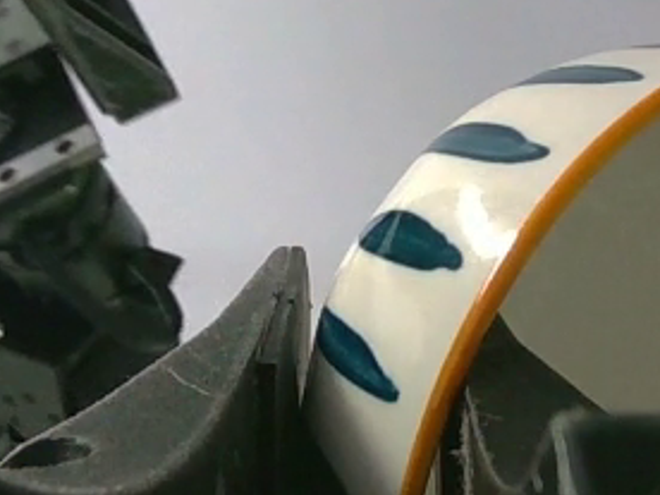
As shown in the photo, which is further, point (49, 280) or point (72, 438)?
point (49, 280)

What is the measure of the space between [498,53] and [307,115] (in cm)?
16.0

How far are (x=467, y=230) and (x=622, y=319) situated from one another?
74 millimetres

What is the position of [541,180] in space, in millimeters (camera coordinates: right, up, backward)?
(25, 8, -107)

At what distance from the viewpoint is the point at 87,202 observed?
36.0 centimetres

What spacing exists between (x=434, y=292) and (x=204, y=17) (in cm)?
60.1

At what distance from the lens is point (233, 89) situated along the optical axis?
703 millimetres

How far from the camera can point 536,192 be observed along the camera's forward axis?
0.106 m

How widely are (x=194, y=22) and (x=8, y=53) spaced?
362 mm

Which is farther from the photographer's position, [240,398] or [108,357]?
[108,357]

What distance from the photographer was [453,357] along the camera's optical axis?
98mm

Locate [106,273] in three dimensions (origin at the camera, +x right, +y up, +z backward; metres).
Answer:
(-0.087, -0.010, -0.381)

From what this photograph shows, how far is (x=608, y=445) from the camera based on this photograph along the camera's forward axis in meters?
0.035

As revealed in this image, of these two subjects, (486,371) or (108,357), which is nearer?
(486,371)

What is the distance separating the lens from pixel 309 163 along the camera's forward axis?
0.716 m

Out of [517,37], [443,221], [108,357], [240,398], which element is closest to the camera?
[240,398]

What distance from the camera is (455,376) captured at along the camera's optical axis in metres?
0.096

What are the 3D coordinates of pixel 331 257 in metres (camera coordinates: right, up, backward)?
(0.002, -0.007, -0.768)

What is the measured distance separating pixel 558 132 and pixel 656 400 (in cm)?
8.2

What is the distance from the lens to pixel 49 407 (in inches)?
15.47

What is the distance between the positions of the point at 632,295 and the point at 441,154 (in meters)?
0.064

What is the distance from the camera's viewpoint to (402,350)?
0.102m

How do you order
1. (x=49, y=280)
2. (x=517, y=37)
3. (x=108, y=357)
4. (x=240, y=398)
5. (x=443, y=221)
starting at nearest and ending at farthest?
(x=240, y=398)
(x=443, y=221)
(x=49, y=280)
(x=108, y=357)
(x=517, y=37)
